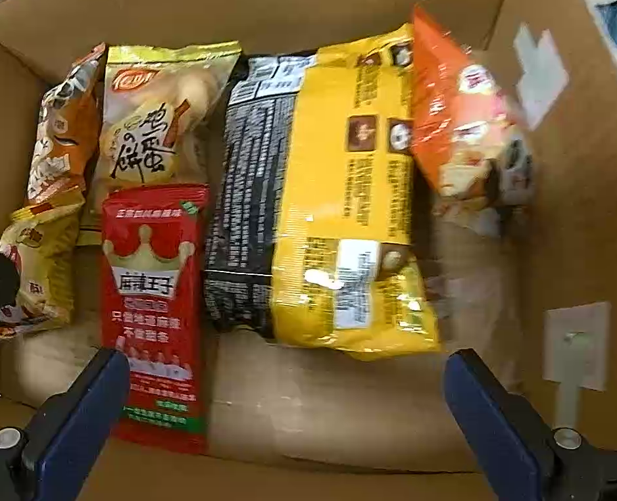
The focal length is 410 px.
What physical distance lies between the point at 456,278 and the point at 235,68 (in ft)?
0.51

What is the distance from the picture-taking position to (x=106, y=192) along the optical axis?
0.641 ft

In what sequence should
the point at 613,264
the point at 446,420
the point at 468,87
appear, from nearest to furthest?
the point at 613,264 → the point at 468,87 → the point at 446,420

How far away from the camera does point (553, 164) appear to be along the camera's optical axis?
0.480 ft

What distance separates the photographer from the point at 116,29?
0.638ft

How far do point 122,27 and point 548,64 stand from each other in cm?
22.3

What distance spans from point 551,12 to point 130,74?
0.21 m

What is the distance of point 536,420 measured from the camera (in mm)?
74

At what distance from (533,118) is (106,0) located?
0.743 ft

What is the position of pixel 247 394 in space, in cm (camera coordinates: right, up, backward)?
(-2.8, -6.9, -18.5)

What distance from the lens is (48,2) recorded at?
0.16 m

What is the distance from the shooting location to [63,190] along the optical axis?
0.634 feet

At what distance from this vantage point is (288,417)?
0.18 metres

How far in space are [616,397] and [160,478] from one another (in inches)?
6.88

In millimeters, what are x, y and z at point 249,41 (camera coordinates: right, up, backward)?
(-32, 118, -208)

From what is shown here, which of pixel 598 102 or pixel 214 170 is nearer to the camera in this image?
pixel 598 102

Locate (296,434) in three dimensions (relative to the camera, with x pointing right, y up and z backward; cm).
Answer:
(-0.5, -8.6, -17.7)

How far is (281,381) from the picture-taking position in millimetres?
184

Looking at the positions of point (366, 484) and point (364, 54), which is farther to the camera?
point (364, 54)

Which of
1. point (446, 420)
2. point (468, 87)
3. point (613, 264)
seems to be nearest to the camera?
point (613, 264)

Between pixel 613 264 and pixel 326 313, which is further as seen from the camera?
pixel 326 313

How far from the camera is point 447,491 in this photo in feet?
0.47

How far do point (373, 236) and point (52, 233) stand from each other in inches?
6.41
